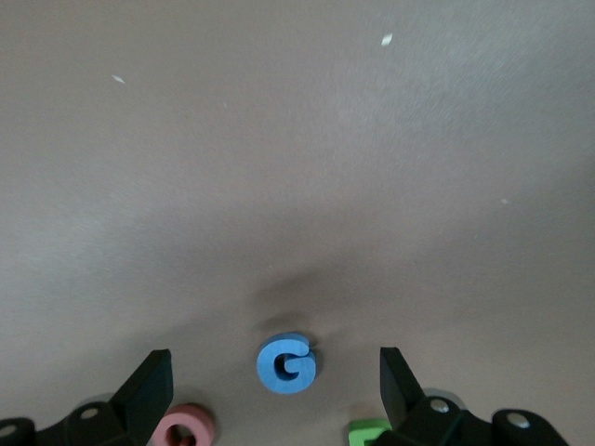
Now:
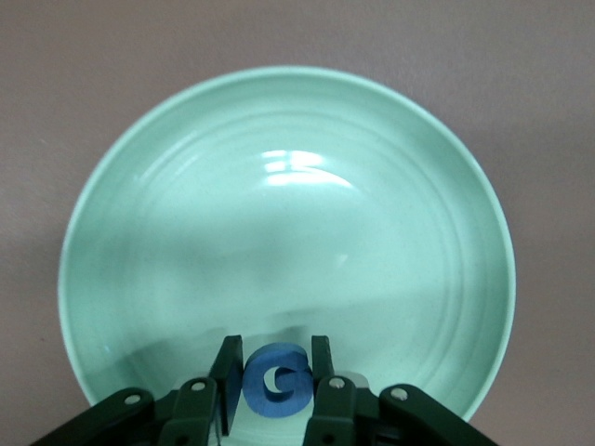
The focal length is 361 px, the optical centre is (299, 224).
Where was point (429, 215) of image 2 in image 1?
out of view
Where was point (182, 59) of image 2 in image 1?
out of view
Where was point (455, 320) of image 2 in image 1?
out of view
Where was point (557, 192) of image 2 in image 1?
out of view
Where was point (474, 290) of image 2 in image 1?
out of view
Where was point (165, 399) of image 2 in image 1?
on the gripper
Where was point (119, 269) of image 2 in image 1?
out of view
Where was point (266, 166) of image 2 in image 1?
out of view
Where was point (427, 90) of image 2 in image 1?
out of view
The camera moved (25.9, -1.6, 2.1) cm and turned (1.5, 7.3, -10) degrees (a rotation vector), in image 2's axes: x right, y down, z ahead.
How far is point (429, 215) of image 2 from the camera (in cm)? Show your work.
Same point in image 1: out of view, so can't triangulate
Depth ≈ 16.9 cm
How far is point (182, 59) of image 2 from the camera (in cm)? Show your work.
Same point in image 1: out of view, so can't triangulate
Depth ≈ 16.4 cm
